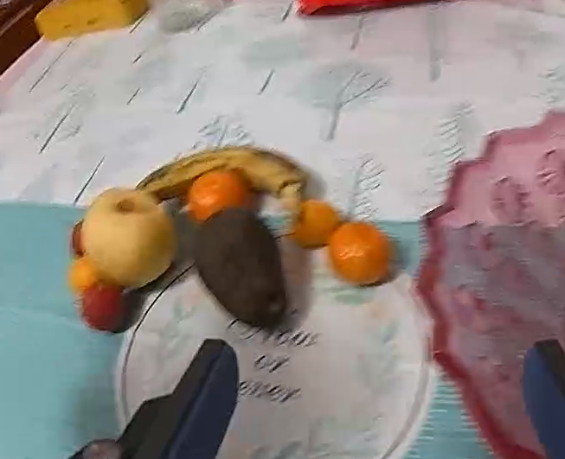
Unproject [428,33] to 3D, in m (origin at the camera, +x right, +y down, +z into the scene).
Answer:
(0.155, -0.215, 0.533)

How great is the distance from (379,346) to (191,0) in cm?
53.1

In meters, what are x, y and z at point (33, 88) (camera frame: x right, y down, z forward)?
(-0.349, -0.185, 0.653)

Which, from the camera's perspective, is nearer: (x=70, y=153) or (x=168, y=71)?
(x=70, y=153)

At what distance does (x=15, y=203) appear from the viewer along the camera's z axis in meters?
0.48

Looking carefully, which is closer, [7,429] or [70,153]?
[7,429]

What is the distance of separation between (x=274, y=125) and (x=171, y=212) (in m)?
0.12

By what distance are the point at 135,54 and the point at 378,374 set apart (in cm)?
52.5

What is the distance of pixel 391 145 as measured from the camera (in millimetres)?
419

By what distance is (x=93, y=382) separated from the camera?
0.33 meters

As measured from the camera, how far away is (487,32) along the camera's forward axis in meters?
0.51

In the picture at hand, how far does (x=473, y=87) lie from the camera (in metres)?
0.45

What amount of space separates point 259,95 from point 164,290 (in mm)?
230

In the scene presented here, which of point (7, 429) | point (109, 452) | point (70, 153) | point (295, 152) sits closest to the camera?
point (109, 452)

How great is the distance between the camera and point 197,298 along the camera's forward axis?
1.177ft

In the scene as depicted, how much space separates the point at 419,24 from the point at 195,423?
0.55 meters

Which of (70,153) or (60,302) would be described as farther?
(70,153)

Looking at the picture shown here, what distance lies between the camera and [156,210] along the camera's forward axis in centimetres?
36.0

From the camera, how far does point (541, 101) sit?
16.52 inches

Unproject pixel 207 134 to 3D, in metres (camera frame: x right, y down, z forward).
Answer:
(-0.071, -0.087, 0.484)

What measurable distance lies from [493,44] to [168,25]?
0.41 meters

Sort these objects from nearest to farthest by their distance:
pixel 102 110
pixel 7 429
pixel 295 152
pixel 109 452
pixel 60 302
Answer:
pixel 109 452 → pixel 7 429 → pixel 60 302 → pixel 295 152 → pixel 102 110

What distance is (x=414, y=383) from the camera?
0.933 feet
